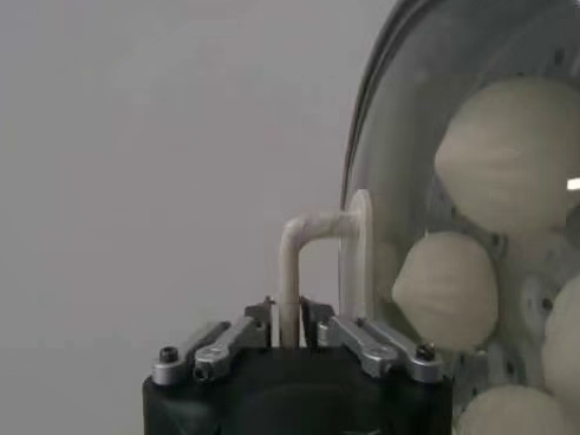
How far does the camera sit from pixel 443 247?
0.255 metres

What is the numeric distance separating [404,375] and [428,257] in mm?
119

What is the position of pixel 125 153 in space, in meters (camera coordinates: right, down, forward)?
(-0.207, -0.081, 0.477)

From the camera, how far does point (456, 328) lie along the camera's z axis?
0.240 m

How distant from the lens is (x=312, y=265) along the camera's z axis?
1.653 feet

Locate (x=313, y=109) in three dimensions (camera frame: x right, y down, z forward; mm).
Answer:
(30, -142, 517)

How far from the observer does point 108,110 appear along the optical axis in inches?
18.78

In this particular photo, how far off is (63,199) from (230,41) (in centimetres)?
29.3

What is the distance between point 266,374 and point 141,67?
45.8 cm

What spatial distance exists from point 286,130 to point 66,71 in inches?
11.36

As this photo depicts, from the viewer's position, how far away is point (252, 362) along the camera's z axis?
0.160 meters

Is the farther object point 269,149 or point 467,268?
point 269,149

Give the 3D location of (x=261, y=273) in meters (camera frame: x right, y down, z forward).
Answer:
(-0.037, 0.071, 0.491)

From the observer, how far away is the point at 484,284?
0.779 feet

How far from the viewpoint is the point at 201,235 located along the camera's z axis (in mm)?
483

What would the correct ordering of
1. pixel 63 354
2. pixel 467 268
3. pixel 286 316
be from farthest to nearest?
pixel 63 354
pixel 467 268
pixel 286 316

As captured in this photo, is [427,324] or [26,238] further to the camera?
[26,238]

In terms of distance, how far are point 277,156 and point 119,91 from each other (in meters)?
0.217

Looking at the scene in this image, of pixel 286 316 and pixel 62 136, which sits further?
pixel 62 136

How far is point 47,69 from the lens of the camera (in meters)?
0.468

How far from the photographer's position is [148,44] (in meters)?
0.489

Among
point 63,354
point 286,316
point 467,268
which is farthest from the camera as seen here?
point 63,354

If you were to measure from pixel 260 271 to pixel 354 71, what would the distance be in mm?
292
